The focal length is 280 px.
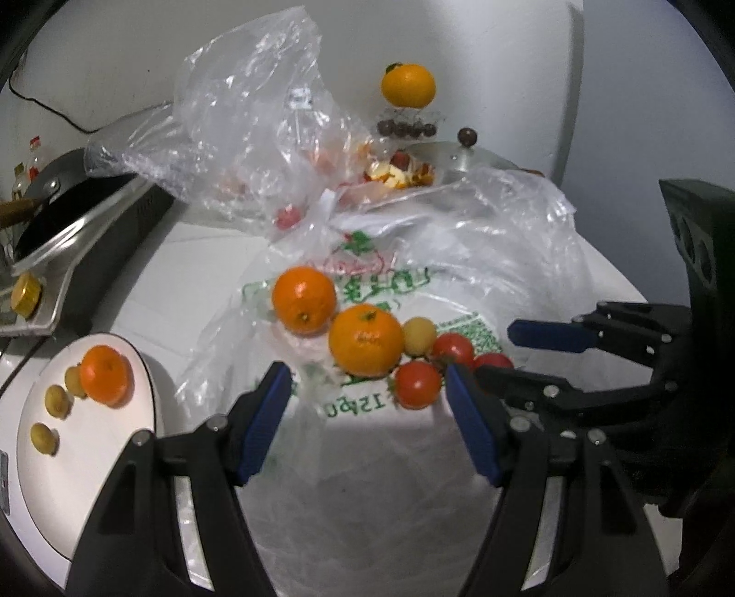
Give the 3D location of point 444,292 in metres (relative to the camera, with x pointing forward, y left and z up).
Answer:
(0.233, -0.067, 0.003)

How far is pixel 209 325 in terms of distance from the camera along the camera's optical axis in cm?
19.4

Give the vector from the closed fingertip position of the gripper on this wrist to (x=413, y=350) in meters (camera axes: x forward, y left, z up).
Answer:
(0.044, -0.031, 0.001)

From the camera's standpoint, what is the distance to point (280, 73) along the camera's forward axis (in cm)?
22.3

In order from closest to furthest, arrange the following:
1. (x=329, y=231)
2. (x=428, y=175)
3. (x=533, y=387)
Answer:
(x=533, y=387) → (x=329, y=231) → (x=428, y=175)

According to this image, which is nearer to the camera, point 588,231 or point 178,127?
point 178,127

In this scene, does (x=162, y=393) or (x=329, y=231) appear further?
(x=329, y=231)

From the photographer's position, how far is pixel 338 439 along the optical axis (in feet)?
0.461

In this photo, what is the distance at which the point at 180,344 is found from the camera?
0.183 meters

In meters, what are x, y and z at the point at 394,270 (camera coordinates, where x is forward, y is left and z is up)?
(0.235, -0.024, 0.022)

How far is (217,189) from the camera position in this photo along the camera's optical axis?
0.932 feet

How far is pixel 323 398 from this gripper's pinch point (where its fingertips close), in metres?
0.046

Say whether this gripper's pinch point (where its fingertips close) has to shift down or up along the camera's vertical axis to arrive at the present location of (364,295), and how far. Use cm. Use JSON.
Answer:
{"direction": "up", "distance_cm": 3.6}

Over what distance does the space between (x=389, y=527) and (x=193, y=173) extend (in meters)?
0.385

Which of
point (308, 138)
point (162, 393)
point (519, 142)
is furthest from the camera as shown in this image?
point (519, 142)

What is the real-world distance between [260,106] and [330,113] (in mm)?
85

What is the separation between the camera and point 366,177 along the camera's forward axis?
0.327 metres

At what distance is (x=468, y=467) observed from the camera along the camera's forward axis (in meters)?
0.126

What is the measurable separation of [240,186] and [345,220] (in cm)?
15.0

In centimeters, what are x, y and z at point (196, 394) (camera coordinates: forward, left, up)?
(13.1, 9.5, -5.5)

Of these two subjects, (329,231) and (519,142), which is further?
(519,142)

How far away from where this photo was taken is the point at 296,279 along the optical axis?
0.580ft

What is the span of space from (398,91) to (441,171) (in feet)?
0.666

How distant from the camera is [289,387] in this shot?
0.366ft

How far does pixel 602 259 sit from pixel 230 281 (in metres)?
0.462

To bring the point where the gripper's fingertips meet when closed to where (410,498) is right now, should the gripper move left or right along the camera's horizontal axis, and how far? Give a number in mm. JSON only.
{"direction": "right", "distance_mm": 23}

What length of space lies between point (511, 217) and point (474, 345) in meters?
0.115
